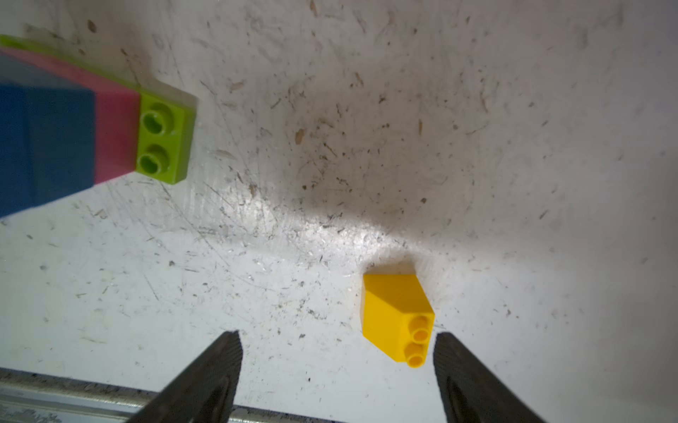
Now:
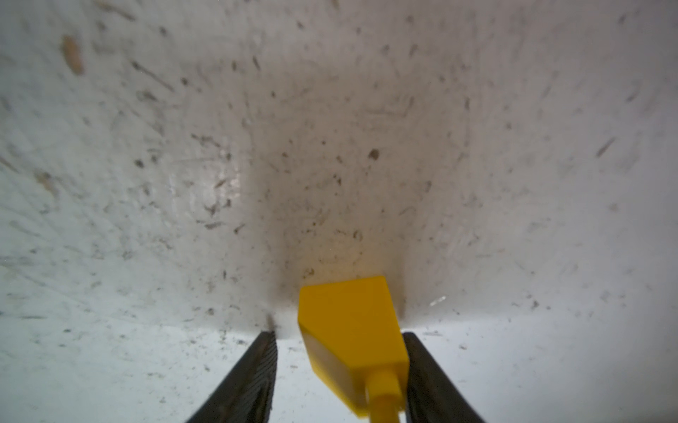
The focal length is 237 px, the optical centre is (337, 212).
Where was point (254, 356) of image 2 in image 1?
on the gripper
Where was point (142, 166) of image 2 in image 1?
[305, 188]
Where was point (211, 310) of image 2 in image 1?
[302, 282]
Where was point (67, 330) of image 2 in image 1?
[205, 283]
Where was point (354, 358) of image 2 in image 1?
[403, 312]
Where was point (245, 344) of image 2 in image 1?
[313, 313]
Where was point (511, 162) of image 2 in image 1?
[494, 215]
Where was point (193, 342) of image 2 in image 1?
[280, 306]
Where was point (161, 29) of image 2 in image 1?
[343, 132]
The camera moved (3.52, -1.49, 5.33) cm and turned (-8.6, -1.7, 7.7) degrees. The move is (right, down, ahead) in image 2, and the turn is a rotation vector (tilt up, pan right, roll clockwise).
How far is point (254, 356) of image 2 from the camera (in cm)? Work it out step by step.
Match in image 1: it moves with the camera, so can't triangulate
Depth ≈ 7.7 cm
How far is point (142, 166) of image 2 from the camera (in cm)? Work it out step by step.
Match in image 1: (305, 188)
Lens distortion: small
Corrected for the turn = (305, 188) rotated by (8.6, 1.7, -7.7) degrees = (306, 156)
Parallax in x = 306 - 142 = 164 px
Pixels from centre = 306 - 337 = -31 px
Depth = (focal length · move right - pixels from centre · move ahead) / parallax = (237 · 3.52 - (-31) · 5.33) / 164 = (834.24 - (-165.23)) / 164 = 999.47 / 164 = 6.1 cm
